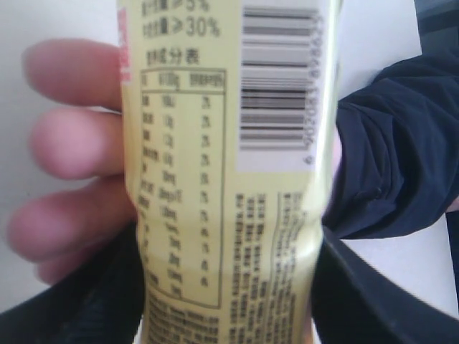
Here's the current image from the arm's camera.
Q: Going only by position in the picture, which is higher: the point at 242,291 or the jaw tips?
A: the jaw tips
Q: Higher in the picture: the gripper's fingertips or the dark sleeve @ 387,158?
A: the dark sleeve @ 387,158
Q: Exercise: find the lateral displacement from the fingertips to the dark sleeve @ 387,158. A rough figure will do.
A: right 109 millimetres
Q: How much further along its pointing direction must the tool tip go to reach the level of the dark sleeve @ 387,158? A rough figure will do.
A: about 129 millimetres
